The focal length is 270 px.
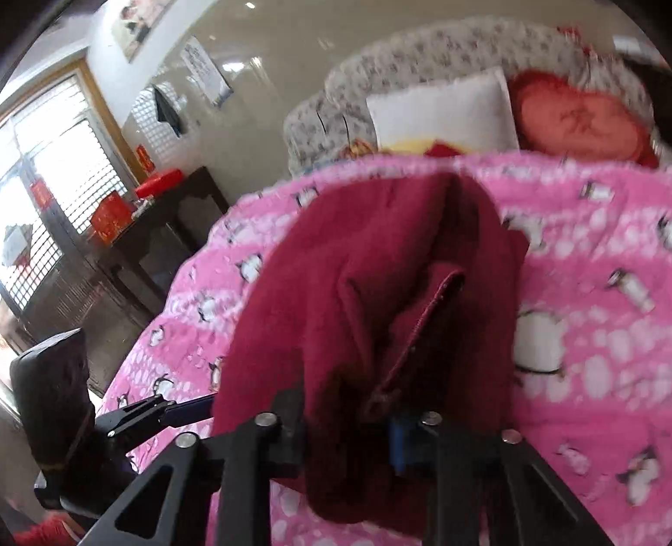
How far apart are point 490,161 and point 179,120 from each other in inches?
74.38

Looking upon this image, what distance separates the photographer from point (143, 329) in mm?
1900

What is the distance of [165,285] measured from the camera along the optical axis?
2.117 metres

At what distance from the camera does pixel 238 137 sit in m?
1.360

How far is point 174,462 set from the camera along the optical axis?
0.167 ft

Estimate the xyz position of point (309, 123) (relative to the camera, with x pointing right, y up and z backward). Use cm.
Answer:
(-9.5, 53.4, -84.4)

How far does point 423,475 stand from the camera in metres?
0.058

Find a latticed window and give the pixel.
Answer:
(57, 157)

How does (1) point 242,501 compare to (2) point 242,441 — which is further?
(2) point 242,441

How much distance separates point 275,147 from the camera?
1330 millimetres

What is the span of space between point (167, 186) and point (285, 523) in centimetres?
208.5

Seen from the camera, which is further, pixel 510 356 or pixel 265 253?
pixel 265 253

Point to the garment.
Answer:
(383, 296)

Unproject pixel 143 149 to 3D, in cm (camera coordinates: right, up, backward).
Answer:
(-165.0, 112.1, -169.8)

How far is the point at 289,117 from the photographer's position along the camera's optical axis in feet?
2.953

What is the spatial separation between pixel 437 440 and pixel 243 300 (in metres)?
0.272

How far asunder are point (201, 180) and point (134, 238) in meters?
0.619

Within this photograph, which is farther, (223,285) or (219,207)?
(219,207)

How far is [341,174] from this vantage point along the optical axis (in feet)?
1.352
